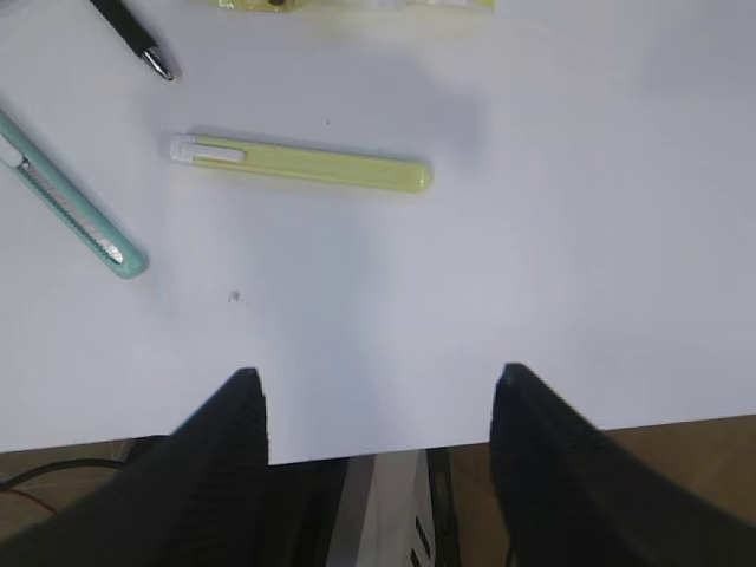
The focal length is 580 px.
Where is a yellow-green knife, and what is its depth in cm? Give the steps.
Pixel: (305, 165)
Edges: (174, 148), (431, 178)
Apparent span = sqrt((431 - 174)^2 + (178 - 148)^2) = 259 px
True span: about 12.7 cm
Depth = focal length * true span / apparent span = 580 * 12.7 / 259 = 28.4 cm
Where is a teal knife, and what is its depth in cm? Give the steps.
Pixel: (71, 201)
Edges: (51, 209), (75, 186)
Apparent span = sqrt((75 - 51)^2 + (209 - 186)^2) = 33 px
True span: about 1.7 cm
Depth = focal length * true span / apparent span = 580 * 1.7 / 33 = 29.9 cm
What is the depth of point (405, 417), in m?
0.32
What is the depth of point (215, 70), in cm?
29.0
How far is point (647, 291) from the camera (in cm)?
29.3
